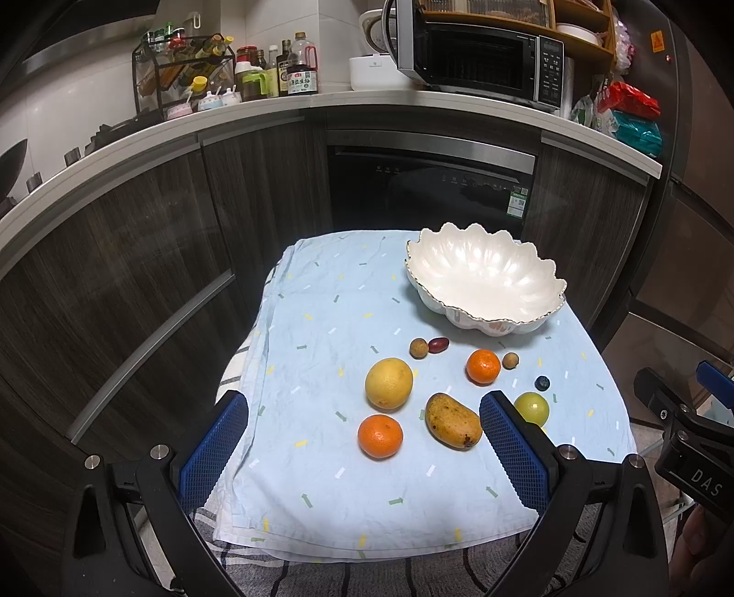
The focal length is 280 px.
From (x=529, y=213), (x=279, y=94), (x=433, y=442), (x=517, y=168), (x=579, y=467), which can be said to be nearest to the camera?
(x=579, y=467)

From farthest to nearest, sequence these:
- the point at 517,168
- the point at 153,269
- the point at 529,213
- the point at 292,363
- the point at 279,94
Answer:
the point at 279,94
the point at 529,213
the point at 517,168
the point at 153,269
the point at 292,363

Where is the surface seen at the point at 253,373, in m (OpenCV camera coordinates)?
(-0.147, 0.083, 0.354)

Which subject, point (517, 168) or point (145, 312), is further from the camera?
point (517, 168)

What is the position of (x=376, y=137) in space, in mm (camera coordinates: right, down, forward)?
(36, -470, 661)

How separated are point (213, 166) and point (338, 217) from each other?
18.84 inches

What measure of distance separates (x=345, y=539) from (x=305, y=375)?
8.25 inches

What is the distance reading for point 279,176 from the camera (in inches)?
26.76

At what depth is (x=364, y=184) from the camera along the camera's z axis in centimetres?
77.6

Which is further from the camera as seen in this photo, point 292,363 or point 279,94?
point 279,94

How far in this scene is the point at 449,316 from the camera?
373mm

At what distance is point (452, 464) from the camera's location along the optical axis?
10.29 inches

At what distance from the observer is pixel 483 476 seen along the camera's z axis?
24.6cm

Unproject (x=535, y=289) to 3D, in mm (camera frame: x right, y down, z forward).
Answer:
(314, -42, 446)

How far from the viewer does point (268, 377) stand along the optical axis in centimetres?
35.0

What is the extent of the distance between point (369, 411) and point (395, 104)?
0.670 meters

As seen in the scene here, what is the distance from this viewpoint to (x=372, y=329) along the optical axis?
1.372 feet

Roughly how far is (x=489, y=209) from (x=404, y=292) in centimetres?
38.8

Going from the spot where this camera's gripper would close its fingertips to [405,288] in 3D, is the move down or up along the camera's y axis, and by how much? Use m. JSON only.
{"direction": "up", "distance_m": 0.075}

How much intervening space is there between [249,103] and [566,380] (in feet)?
2.626

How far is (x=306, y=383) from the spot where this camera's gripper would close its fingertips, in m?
0.234

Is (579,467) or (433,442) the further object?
(433,442)

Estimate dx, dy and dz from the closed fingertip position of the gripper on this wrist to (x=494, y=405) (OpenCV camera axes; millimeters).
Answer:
(49, 0, -37)

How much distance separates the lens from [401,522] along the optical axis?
21.8 cm

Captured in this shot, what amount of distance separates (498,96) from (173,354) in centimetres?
113.0

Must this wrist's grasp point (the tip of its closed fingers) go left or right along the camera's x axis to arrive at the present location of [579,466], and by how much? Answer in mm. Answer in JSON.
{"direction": "right", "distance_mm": 61}

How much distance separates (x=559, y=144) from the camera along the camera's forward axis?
449mm
